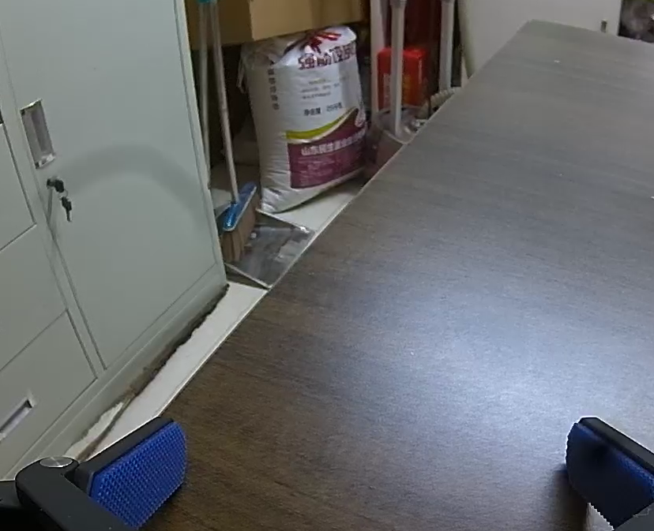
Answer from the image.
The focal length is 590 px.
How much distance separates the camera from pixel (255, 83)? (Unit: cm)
About 154.2 cm.
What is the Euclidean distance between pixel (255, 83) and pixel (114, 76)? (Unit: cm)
About 64.4 cm.
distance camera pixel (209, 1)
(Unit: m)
About 1.088 m.
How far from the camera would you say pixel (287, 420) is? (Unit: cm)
About 16.9 cm.
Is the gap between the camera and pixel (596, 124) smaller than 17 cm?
No.
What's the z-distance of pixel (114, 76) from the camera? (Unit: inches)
About 37.2 in.
